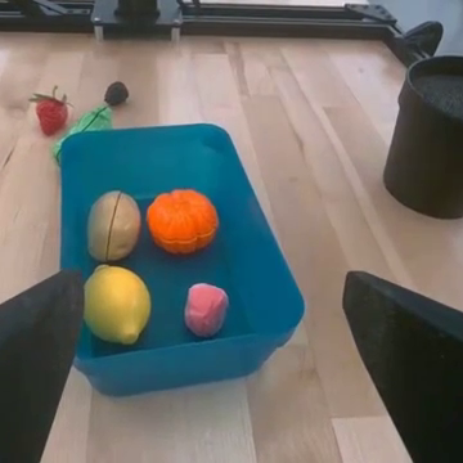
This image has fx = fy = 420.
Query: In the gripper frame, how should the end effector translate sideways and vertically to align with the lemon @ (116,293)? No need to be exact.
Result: left by 44 mm, down by 67 mm
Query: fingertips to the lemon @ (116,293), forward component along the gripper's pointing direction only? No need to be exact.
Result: 125 mm
